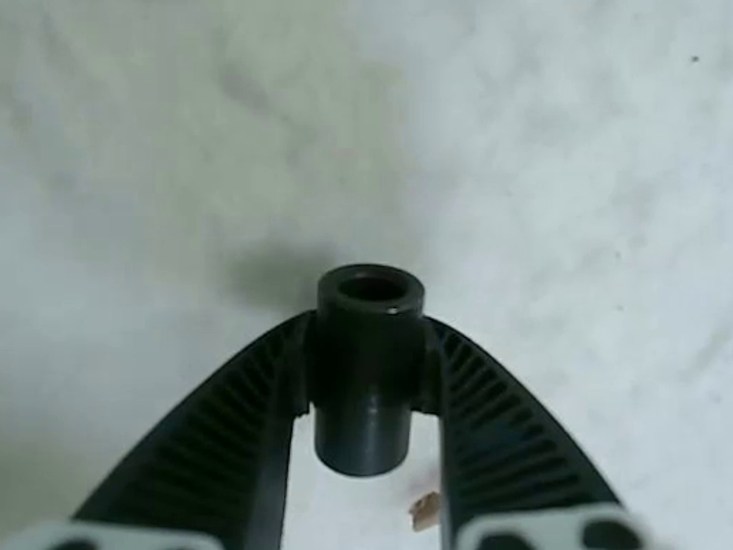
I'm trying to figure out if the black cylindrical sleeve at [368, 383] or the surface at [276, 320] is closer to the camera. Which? The black cylindrical sleeve at [368, 383].
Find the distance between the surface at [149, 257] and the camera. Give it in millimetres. Roughly 135 mm.
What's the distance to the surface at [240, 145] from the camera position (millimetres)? Roughly 129 mm.
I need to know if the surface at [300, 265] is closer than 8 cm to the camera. No.
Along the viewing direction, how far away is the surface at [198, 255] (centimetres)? Roughly 13.5 cm.
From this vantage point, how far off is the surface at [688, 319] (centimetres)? Roughly 14.6 cm.
